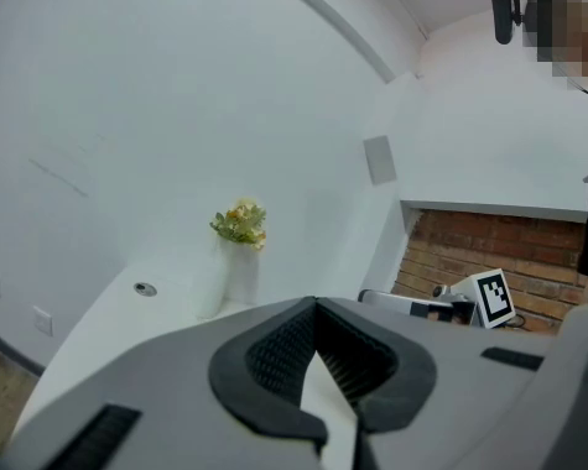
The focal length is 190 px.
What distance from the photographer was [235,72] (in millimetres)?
509

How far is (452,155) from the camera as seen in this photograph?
582 millimetres

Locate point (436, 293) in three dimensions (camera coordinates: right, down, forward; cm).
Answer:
(19.6, 8.9, 21.6)

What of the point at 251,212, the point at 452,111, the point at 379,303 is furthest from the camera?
the point at 452,111

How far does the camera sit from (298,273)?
0.773 metres

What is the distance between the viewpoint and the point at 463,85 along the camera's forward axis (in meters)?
0.555

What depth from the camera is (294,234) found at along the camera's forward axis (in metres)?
0.730

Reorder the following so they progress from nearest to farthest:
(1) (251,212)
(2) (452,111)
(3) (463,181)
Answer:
(1) (251,212), (3) (463,181), (2) (452,111)

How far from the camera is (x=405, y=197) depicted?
74.1 centimetres

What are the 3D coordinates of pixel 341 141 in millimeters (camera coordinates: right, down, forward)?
(205, -415, 745)

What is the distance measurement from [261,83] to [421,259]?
99.3cm

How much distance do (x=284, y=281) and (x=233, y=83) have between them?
76.6 centimetres

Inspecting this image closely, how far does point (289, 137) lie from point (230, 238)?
433 millimetres

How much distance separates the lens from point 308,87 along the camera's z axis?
631 mm

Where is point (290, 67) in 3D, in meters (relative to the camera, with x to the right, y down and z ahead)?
(-0.033, -0.672, 0.579)

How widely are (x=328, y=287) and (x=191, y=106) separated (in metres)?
0.895

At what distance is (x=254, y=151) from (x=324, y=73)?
51.0 cm

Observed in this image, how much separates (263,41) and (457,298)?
961 mm

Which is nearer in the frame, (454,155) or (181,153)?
(181,153)

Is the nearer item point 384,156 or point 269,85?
point 269,85

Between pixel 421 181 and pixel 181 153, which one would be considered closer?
pixel 181 153

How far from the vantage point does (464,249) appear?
1.900 feet

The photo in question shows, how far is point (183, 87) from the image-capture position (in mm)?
458
